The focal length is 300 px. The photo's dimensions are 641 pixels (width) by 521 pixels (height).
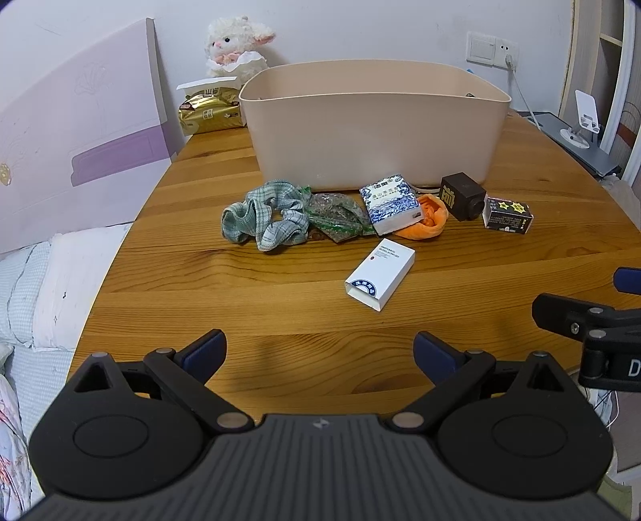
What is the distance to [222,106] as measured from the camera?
486mm

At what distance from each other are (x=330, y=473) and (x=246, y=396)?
16.0 cm

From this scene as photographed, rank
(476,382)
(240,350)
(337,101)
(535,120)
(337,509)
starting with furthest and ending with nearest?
(535,120), (337,101), (240,350), (476,382), (337,509)

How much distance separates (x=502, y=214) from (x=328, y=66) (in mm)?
323

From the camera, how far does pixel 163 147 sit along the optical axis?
0.636 m

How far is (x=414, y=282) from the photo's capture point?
0.242 m

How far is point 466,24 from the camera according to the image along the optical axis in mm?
523

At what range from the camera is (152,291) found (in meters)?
0.257

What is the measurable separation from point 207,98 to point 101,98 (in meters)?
0.362

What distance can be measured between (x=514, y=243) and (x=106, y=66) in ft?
2.968

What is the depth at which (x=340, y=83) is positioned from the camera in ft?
1.317

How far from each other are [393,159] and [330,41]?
0.516 metres

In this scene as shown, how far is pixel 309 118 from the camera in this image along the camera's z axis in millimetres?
256

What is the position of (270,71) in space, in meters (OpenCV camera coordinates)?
(-0.074, -0.275, 0.369)

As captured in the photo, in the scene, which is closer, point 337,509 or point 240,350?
point 337,509

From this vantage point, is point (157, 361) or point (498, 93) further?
point (498, 93)

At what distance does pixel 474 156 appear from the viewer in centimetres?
28.7

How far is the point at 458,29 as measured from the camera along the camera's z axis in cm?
53.8

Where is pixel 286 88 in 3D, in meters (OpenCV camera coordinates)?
(-0.053, -0.261, 0.400)

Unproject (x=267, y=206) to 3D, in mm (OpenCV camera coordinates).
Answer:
(-49, -49, 265)

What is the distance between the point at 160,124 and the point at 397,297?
68.7 cm

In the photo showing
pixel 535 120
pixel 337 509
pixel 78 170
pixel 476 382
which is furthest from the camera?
pixel 78 170
